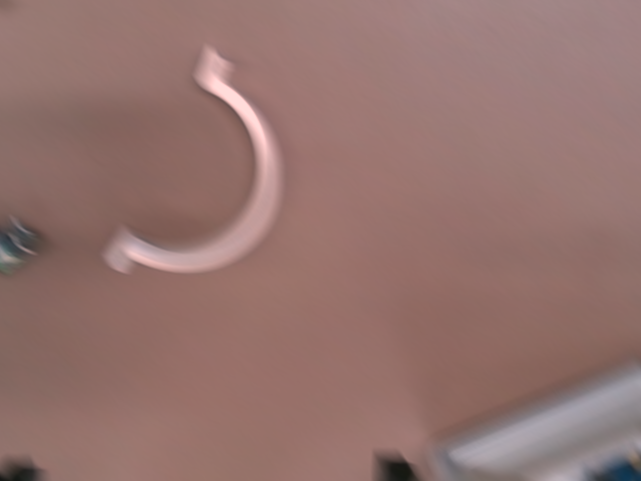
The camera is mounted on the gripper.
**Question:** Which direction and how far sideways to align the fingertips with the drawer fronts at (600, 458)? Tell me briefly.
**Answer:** 29.3 cm to the right.

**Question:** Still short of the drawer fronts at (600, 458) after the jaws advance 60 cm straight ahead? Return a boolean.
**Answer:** false

